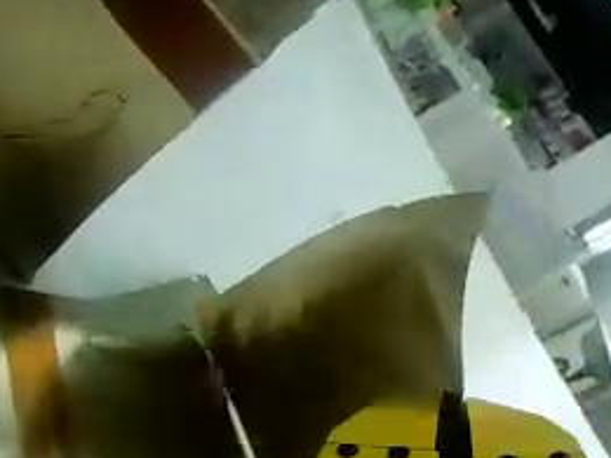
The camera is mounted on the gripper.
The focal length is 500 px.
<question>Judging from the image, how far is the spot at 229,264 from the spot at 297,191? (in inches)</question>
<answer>Close to 5.8 in.</answer>
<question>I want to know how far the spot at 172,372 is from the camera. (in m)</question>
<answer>Roughly 0.214 m.</answer>
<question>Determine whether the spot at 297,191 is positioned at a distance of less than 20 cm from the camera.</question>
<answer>no</answer>
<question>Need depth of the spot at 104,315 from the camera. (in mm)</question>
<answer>Estimated at 210 mm.</answer>
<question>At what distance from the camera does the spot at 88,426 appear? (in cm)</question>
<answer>The camera is 16.4 cm from the spot at 88,426.</answer>
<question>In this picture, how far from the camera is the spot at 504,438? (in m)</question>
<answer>It's roughly 0.089 m from the lens.</answer>
